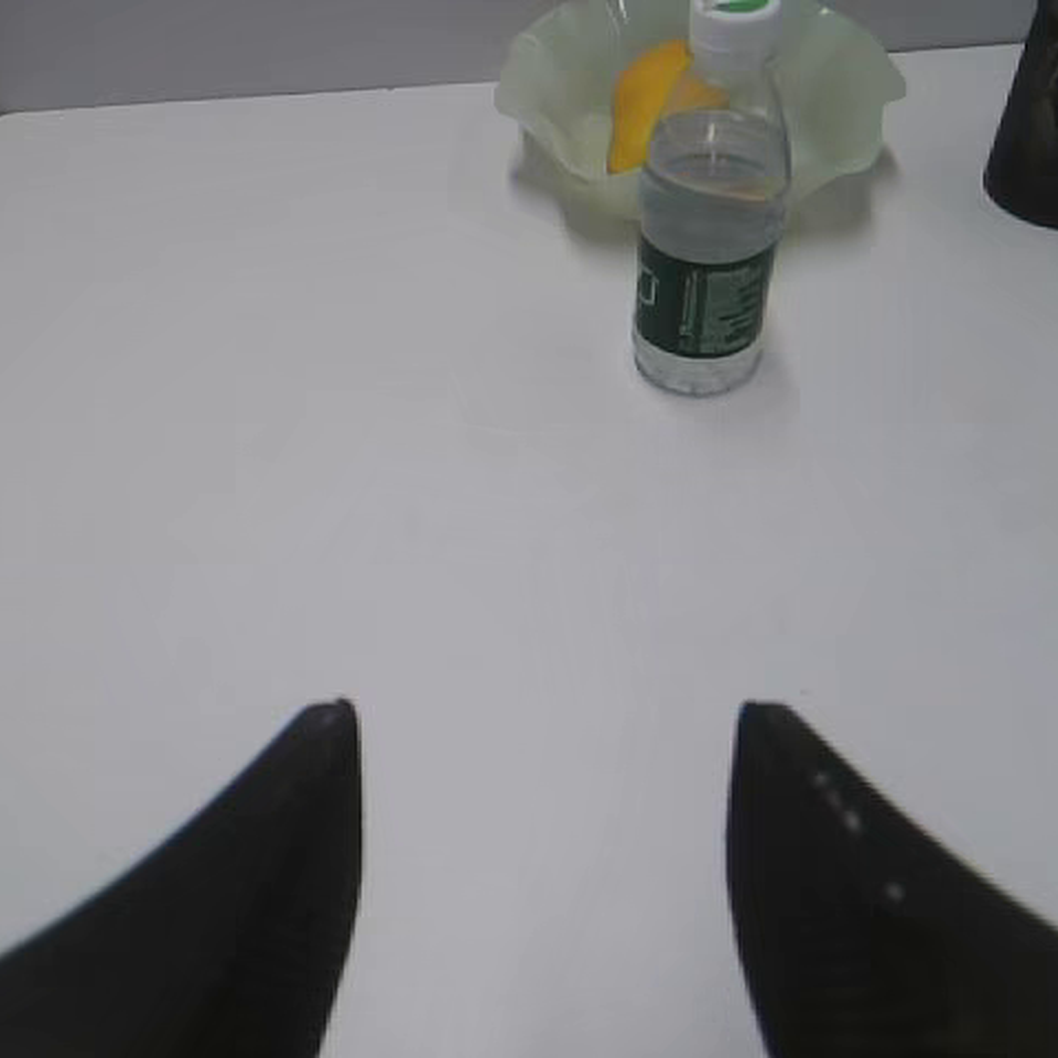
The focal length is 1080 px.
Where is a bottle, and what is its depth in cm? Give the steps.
Position in the image: (717, 175)
Opposite edges: (639, 193), (785, 199)
Apparent size = √((785 - 639)² + (199 - 193)²) = 146 px
Real size ≈ 5.7 cm
Depth = focal length · real size / apparent size = 1080 · 5.7 / 146 = 42.2 cm
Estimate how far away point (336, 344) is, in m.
0.524
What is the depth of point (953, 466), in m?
0.460
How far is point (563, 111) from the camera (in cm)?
61.6
